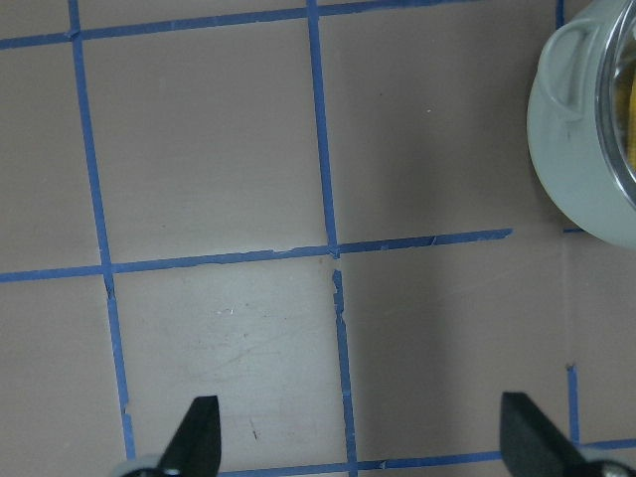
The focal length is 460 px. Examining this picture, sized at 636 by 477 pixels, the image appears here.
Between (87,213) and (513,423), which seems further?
(87,213)

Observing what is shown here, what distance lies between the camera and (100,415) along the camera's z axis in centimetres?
49.9

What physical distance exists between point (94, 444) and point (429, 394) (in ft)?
1.208

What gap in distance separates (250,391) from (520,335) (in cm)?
29.1

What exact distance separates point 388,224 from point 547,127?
6.63 inches

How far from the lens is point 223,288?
483 mm

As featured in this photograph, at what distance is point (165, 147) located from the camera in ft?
1.544

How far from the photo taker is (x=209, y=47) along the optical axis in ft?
1.512

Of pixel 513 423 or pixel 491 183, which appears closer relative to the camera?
pixel 513 423

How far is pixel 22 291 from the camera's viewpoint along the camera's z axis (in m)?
0.487

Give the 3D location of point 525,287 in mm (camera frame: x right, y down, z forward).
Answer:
(212, 49, 479)

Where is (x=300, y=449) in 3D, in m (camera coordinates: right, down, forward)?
(-0.022, 0.227, 0.499)

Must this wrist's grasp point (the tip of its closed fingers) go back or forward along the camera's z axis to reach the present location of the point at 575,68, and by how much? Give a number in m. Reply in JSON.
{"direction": "forward", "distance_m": 0.192}

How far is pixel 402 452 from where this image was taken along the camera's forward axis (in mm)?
498

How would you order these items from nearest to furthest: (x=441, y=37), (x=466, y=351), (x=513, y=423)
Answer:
(x=513, y=423), (x=441, y=37), (x=466, y=351)

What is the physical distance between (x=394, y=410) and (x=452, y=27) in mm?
399

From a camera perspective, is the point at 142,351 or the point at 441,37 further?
the point at 142,351

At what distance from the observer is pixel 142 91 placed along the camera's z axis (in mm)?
466

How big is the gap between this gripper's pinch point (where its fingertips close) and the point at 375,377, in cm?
34.5

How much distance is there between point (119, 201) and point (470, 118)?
1.207 feet

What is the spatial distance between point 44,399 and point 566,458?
54.3 cm

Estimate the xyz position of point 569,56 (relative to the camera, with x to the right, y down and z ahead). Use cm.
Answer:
(19.3, -14.3, 35.7)

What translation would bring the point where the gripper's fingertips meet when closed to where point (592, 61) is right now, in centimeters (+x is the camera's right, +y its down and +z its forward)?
(18.7, -18.9, 17.7)

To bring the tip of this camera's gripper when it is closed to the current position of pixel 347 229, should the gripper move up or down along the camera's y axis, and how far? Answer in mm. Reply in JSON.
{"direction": "up", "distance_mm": 69}

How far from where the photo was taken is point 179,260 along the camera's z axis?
1.579 ft

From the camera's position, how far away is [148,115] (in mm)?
468

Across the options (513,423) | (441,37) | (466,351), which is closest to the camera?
(513,423)
